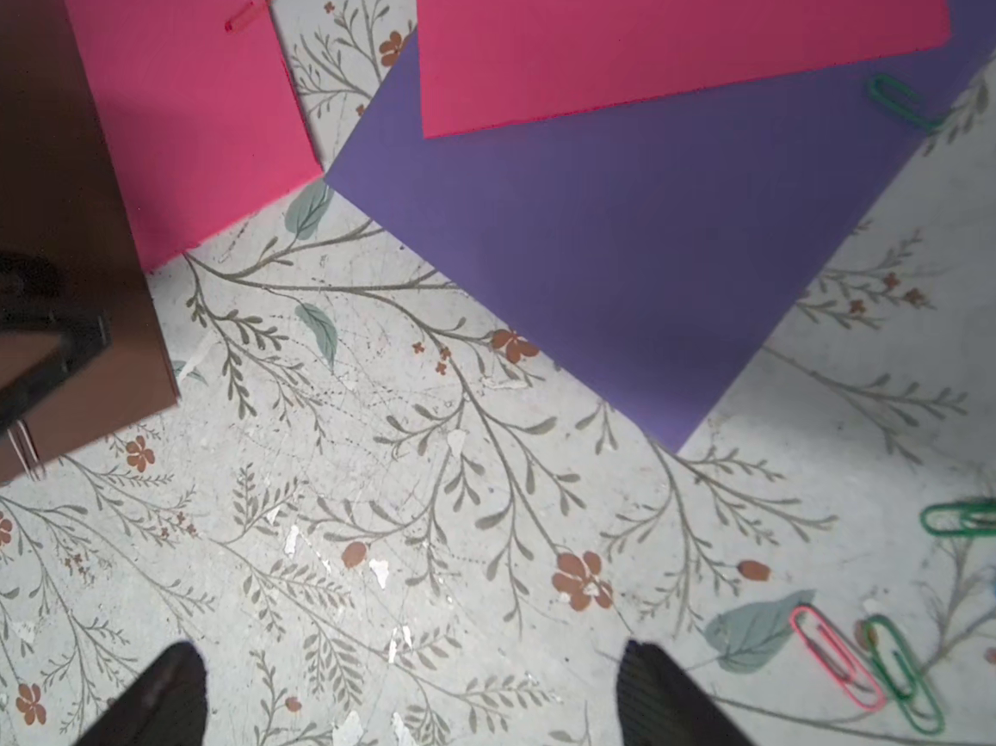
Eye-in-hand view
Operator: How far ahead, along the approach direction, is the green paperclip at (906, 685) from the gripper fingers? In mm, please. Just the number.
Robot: 42
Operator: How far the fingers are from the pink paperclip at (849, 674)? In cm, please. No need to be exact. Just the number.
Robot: 14
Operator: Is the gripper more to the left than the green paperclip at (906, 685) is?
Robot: Yes
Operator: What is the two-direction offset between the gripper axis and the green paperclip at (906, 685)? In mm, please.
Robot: right by 133 / down by 60
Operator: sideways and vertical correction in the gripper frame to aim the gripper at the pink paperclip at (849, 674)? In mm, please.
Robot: right by 120 / down by 61
